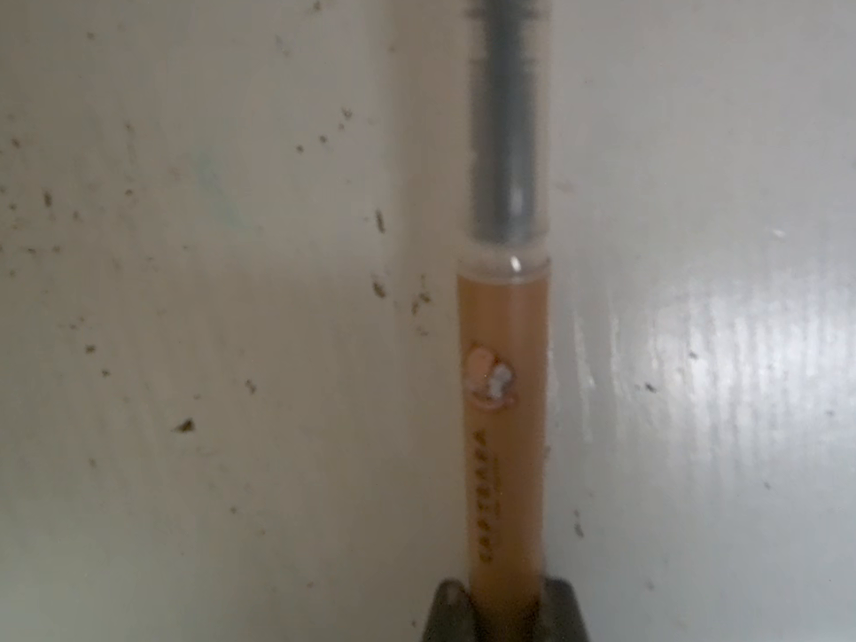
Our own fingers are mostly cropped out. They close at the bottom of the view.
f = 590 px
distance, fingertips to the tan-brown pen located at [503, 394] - 0.041m.
